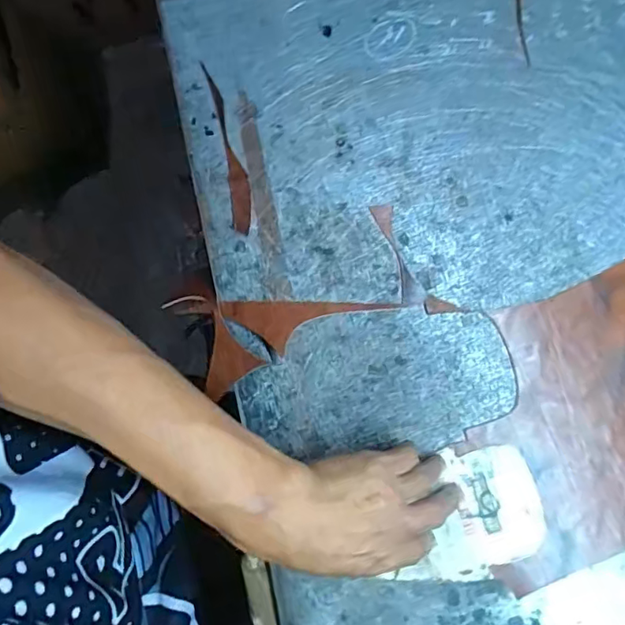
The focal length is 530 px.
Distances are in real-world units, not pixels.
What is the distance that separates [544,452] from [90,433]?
1.092 feet

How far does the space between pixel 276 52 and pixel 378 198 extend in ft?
0.496

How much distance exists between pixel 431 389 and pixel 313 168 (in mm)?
205

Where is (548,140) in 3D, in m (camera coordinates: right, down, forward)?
(0.196, -0.142, 0.441)

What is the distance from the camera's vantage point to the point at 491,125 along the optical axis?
1.459 ft

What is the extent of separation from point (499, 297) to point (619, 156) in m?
0.155

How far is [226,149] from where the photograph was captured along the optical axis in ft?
1.449

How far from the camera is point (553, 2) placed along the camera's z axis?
0.445 m

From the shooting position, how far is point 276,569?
0.413 metres

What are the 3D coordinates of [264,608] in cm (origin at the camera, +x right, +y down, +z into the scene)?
(-3.7, 23.2, 41.6)

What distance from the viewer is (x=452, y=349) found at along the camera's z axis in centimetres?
42.9

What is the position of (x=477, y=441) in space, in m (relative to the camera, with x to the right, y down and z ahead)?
(0.131, 0.102, 0.421)

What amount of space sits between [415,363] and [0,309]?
0.964 ft

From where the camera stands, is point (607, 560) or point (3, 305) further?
point (607, 560)

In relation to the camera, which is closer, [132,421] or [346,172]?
[132,421]

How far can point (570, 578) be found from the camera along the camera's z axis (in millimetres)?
411

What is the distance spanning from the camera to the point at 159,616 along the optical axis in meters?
0.457

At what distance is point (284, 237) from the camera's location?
439mm

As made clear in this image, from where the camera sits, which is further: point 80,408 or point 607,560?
point 607,560

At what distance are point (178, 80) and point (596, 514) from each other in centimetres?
48.6

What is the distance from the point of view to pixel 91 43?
135.9 cm
